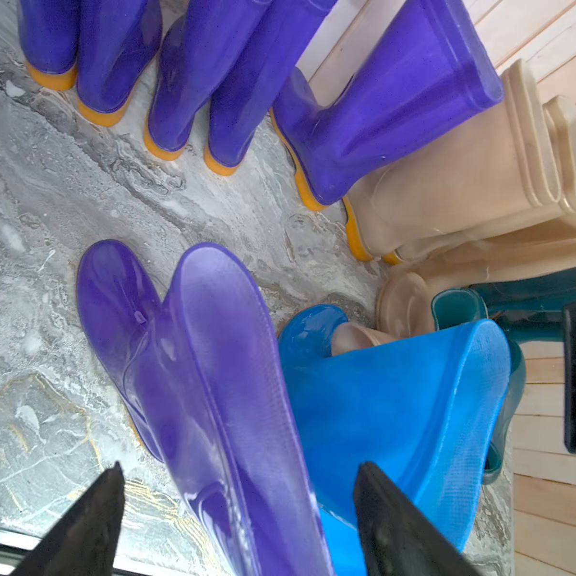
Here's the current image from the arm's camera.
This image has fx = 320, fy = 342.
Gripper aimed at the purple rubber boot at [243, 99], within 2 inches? No.
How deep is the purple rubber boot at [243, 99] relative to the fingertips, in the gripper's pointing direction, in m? 0.349 meters.
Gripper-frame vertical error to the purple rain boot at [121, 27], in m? Up: 0.161 meters.
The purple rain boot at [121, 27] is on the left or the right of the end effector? Left.
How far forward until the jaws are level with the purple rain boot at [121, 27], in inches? 12.3 inches.
